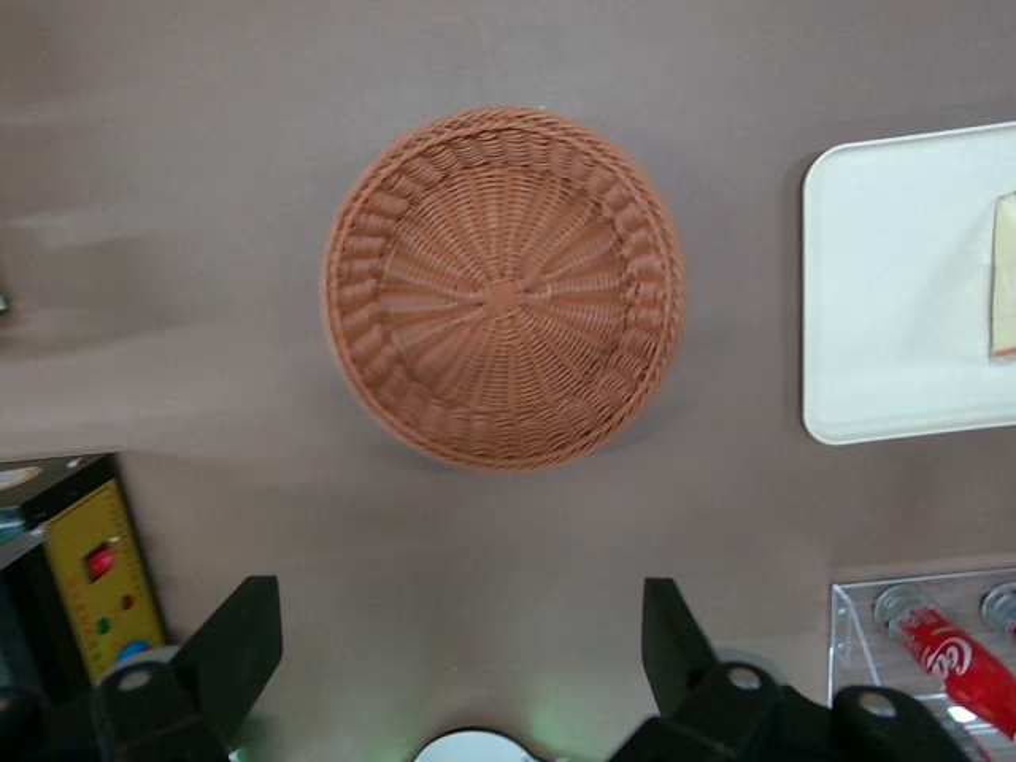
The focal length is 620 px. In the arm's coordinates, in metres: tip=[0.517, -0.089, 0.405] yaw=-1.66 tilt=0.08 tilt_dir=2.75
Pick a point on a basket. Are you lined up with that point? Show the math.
Basket: pixel (504, 286)
Going straight down, the gripper lands at: (506, 338)
Offset right in the image ≈ -0.002 m
Offset up in the image ≈ 0.046 m
Image right, in the arm's axes = (cos(yaw), sin(yaw)) = (cos(-1.66), sin(-1.66)) = (-0.089, -0.996)
Image up, in the arm's axes = (-sin(yaw), cos(yaw)) = (0.996, -0.089)
Move = offset right × image right + offset up × image up = -0.002 × (-0.089, -0.996) + 0.046 × (0.996, -0.089) = (0.046, -0.002) m
New position = tip + move = (0.517, -0.089) + (0.046, -0.002) = (0.563, -0.091) m
Distance to move = √(0.046² + (-0.002)²) = 0.046 m
Lined up (within 0.02 m)? 0.046 ≥ 0.02, so no
